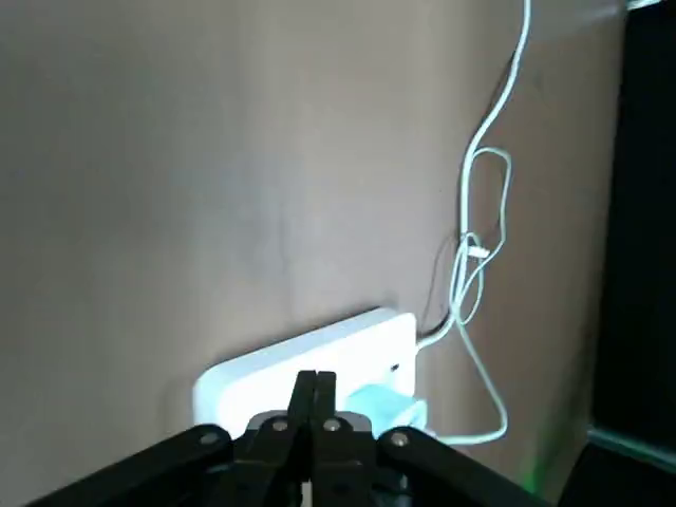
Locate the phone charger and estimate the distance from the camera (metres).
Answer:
(382, 404), 0.279 metres

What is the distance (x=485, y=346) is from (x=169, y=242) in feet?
1.449

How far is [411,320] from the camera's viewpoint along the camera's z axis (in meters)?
0.340

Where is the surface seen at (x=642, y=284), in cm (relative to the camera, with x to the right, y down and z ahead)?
(75.3, 6.3, 100.9)

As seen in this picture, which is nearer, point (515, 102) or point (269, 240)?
point (269, 240)

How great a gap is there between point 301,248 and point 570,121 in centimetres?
65.4

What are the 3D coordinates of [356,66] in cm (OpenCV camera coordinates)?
(1.2, -14.2, 30.0)

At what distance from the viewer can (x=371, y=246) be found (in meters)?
0.335

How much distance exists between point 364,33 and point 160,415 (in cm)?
28.9

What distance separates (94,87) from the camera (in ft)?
0.586

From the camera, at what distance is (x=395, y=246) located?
0.361 metres

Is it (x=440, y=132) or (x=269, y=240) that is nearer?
(x=269, y=240)

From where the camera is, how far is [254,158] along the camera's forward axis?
244mm

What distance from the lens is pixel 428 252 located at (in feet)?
1.320

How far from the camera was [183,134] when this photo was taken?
210 mm

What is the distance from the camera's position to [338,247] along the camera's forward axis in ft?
1.005

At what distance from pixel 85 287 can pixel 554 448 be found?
3.203ft

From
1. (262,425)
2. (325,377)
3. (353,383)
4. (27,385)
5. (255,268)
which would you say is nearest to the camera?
(262,425)
